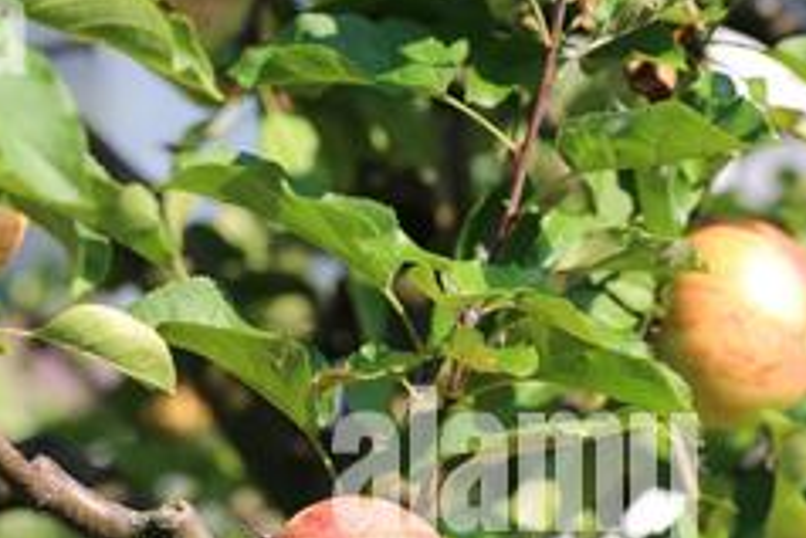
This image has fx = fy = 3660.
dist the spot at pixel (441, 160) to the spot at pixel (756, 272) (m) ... 0.3
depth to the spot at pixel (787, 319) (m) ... 1.3
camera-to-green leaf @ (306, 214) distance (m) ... 1.1
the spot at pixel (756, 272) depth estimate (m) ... 1.3
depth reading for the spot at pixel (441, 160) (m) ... 1.6
